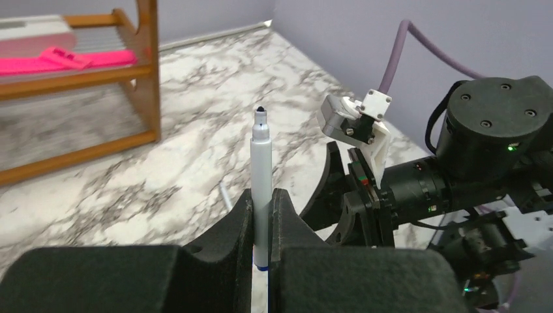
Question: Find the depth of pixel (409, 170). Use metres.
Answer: 0.259 metres

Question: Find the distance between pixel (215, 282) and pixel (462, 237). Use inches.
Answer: 22.2 inches

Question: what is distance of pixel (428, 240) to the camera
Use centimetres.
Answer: 55.7 centimetres

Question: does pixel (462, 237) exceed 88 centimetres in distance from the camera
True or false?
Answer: false

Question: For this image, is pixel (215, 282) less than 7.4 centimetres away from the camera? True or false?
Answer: true

